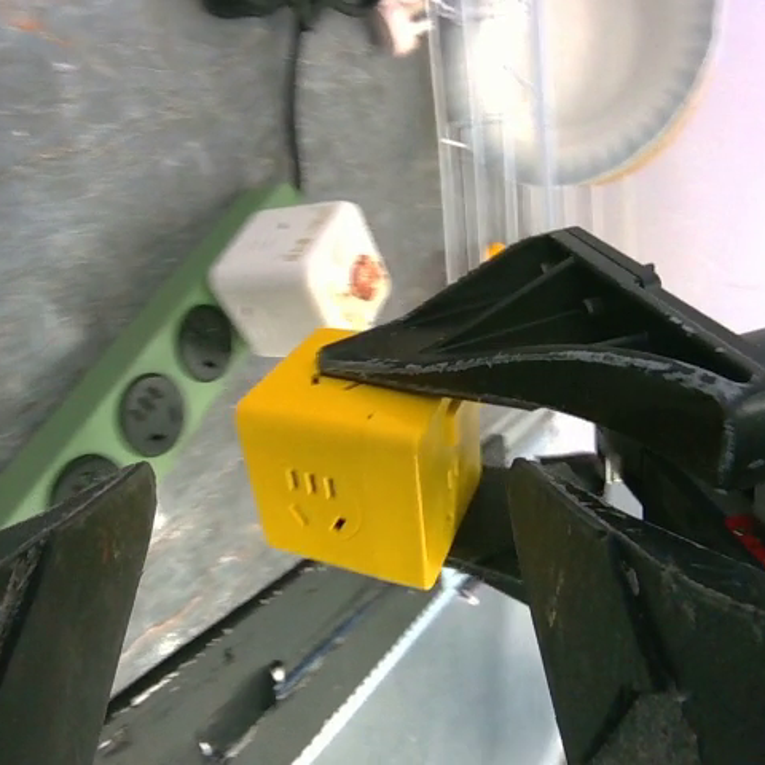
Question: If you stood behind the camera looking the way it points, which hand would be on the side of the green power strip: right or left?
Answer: Left

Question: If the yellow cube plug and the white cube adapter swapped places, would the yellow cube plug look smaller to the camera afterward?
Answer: Yes

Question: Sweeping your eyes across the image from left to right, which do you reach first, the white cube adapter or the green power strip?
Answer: The green power strip

